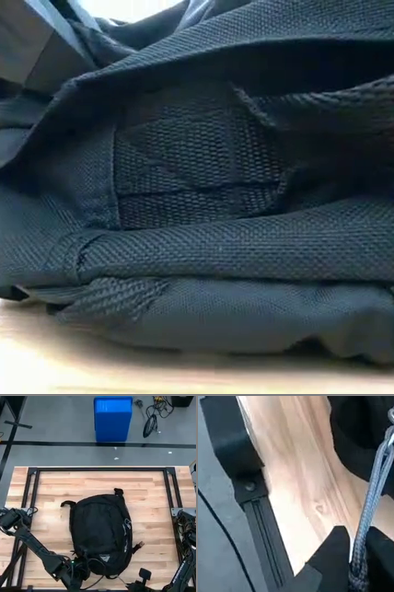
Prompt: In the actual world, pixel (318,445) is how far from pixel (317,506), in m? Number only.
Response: 0.057

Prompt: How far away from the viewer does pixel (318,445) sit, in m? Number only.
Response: 0.264

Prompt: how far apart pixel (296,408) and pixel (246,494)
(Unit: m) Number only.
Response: 0.095

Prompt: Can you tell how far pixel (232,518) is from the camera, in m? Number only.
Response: 1.074

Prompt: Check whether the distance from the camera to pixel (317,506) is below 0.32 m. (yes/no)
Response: Yes

